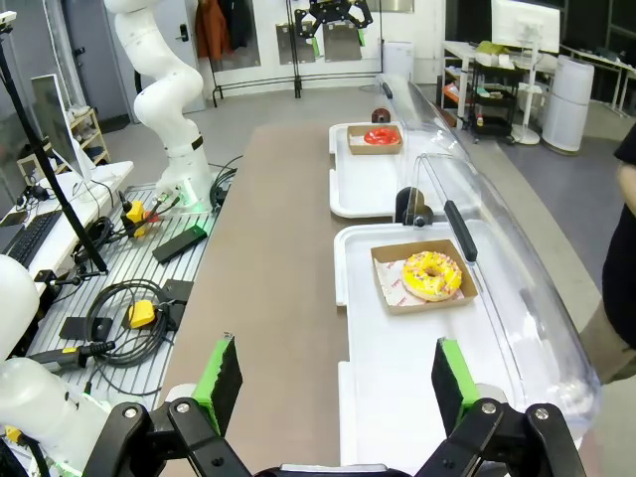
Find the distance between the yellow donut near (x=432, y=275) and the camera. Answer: roughly 54.5 cm
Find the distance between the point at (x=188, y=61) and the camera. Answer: roughly 330.2 cm
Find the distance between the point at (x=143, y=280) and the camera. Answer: roughly 80.0 cm
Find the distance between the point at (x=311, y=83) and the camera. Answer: roughly 392.1 cm
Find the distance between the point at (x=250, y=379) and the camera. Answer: roughly 46.8 cm
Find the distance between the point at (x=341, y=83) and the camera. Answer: roughly 392.5 cm
